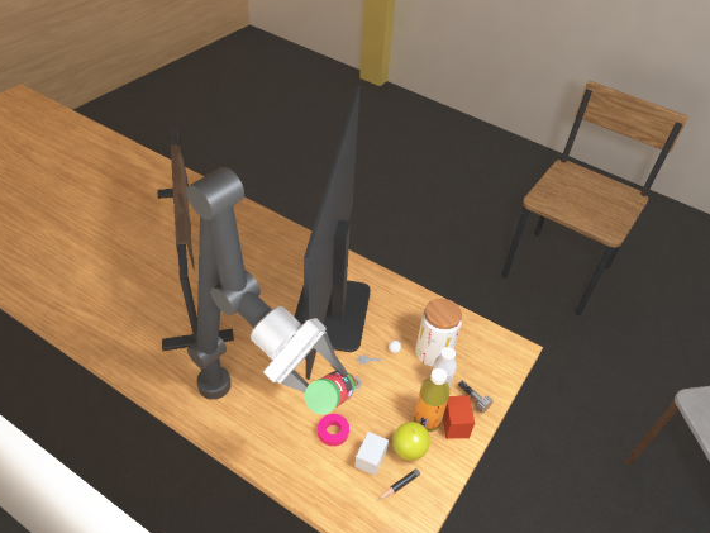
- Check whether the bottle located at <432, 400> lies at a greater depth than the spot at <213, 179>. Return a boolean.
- True
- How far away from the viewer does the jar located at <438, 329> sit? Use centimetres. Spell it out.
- One hundred twenty-nine centimetres.
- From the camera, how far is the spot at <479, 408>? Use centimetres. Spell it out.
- One hundred twenty-nine centimetres.
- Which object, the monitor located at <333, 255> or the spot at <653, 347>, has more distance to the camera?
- The spot at <653, 347>.
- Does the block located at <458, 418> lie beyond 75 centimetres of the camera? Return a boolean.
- True
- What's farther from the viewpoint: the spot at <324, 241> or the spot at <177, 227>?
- The spot at <177, 227>.
